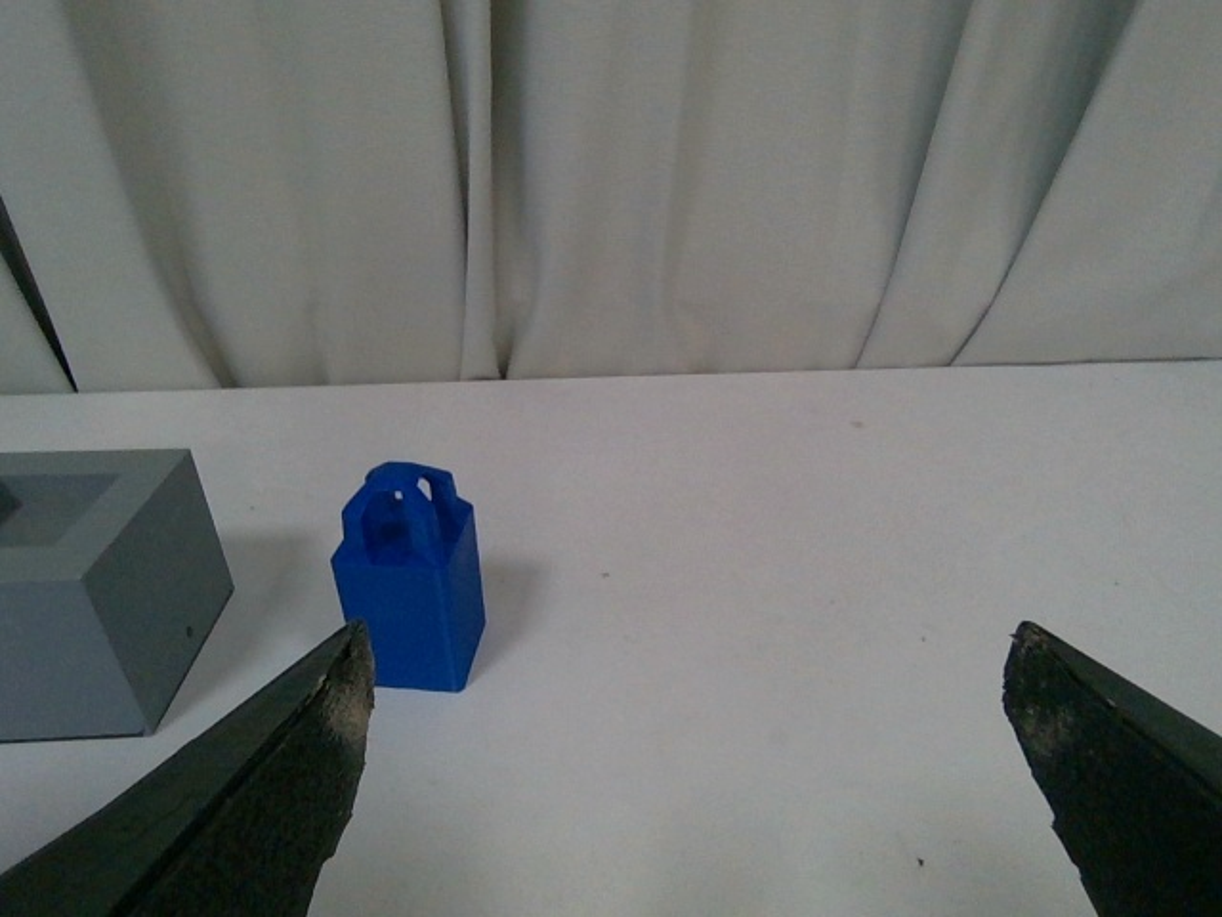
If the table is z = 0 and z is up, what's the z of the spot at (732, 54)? It's 9.1 inches up.
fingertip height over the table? I'd estimate 7.0 inches.
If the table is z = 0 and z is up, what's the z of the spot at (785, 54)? Its height is 9.1 inches.
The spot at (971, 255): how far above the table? It's 4.0 inches up.
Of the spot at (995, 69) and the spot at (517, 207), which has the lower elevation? It's the spot at (517, 207).
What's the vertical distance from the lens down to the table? It's 9.7 inches up.
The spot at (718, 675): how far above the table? Its height is 0.0 inches.
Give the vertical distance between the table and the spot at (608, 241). It's 4.5 inches up.
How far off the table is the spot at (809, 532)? It's 0.0 inches up.
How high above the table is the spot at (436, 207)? Its height is 5.6 inches.
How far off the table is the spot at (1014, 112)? Its height is 7.8 inches.
